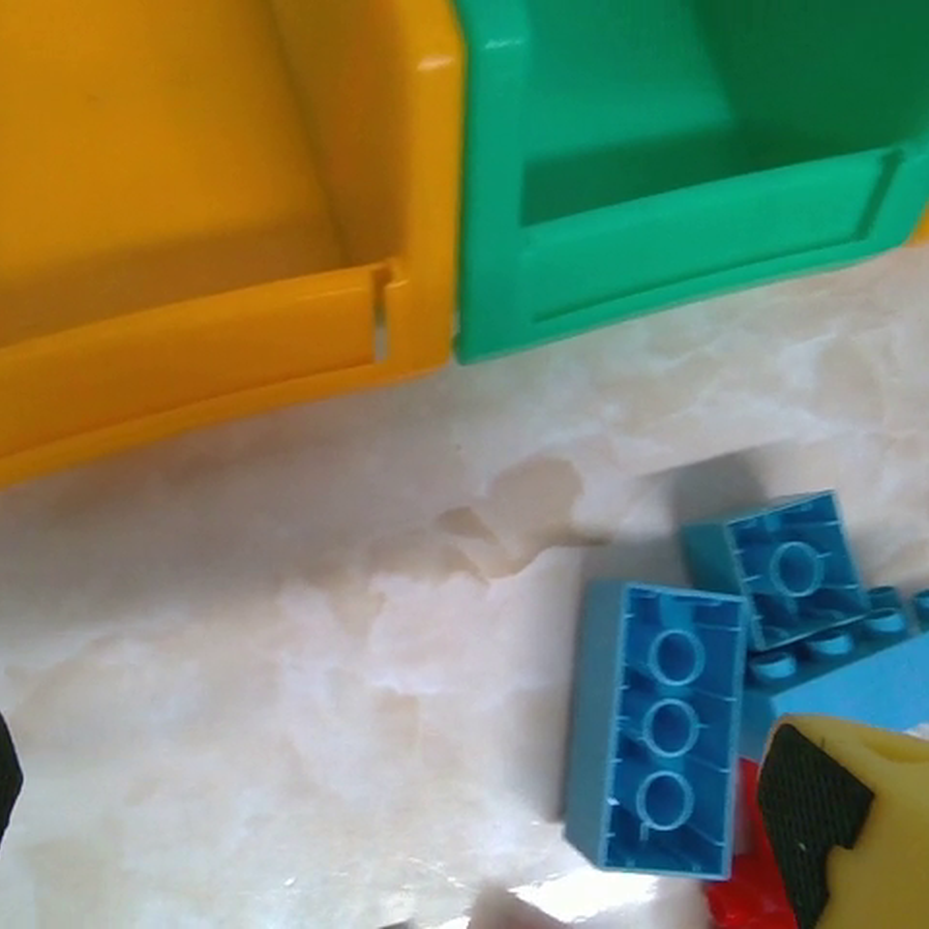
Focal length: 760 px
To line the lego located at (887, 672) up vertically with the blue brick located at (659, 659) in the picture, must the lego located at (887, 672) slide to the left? yes
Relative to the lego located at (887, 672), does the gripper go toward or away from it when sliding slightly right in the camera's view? toward
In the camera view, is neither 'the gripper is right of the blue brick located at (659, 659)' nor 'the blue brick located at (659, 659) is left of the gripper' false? no
